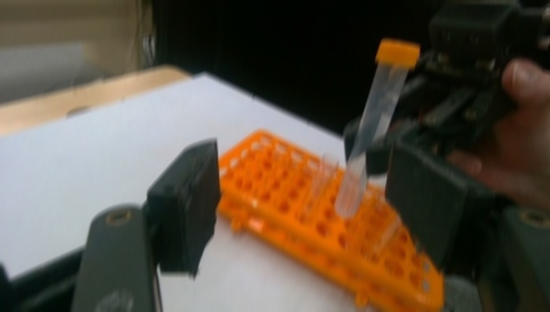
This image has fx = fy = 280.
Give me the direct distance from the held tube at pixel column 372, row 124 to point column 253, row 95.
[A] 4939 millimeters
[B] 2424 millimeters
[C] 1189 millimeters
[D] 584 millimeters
C

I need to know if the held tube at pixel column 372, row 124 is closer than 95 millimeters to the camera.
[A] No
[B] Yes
A

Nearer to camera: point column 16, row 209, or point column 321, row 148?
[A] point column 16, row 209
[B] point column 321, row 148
A

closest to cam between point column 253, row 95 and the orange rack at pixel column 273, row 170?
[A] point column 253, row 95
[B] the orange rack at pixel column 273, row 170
B

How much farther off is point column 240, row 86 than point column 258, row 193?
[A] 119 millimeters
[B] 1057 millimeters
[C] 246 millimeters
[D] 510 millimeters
B

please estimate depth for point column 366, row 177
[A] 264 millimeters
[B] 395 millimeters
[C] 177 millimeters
C

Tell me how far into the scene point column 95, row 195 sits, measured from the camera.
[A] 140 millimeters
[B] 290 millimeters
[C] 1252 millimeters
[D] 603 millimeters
B

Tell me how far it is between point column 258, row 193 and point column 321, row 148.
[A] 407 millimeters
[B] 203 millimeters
B

